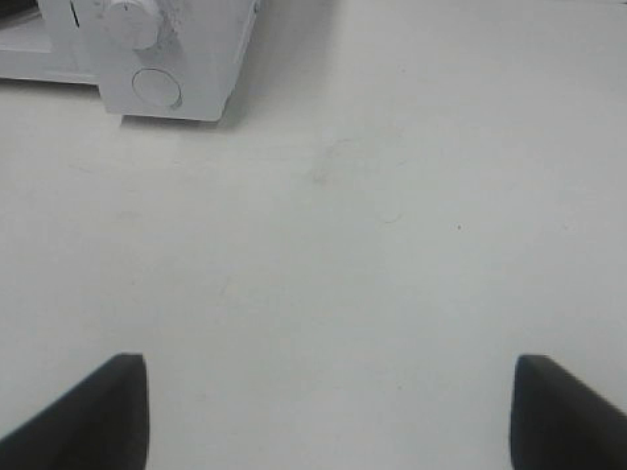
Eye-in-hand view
lens-to-point (433, 330) distance (m) ... 0.41
depth to point (411, 405) (m) ... 0.38
point (506, 161) camera distance (m) ... 0.52
point (485, 161) z-depth (m) ... 0.52
point (603, 382) z-depth (m) ... 0.39
estimated 3D distance, point (411, 405) to point (603, 382) (m) ... 0.12
